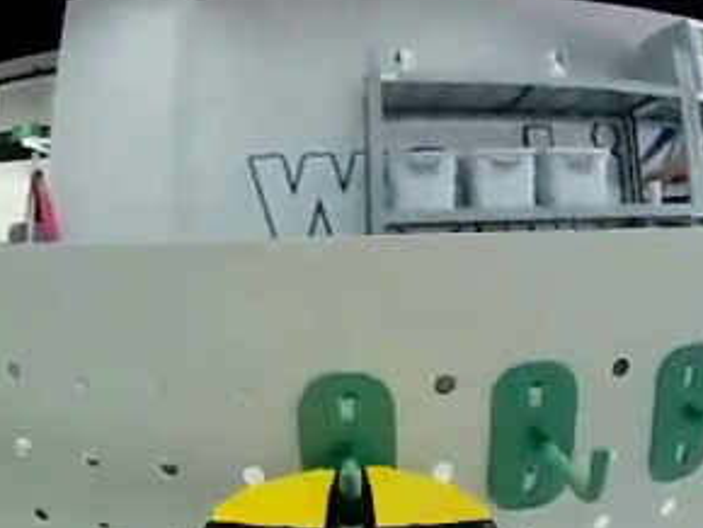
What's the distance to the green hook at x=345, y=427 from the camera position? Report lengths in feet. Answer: 0.4 ft.
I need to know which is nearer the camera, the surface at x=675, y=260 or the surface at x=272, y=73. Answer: Going with the surface at x=675, y=260.
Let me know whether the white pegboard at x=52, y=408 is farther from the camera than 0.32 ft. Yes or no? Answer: yes
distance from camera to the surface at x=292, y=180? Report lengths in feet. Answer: 8.3 ft from the camera.
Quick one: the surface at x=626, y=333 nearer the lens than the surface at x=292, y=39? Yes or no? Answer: yes
